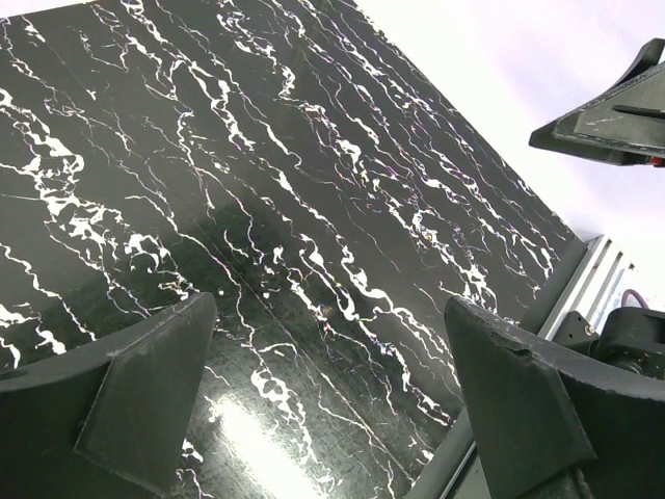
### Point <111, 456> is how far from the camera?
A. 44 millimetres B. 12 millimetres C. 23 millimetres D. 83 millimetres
D

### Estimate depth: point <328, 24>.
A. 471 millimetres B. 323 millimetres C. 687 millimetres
C

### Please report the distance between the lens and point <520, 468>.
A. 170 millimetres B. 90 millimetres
B

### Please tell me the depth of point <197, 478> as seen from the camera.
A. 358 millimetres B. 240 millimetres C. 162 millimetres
A

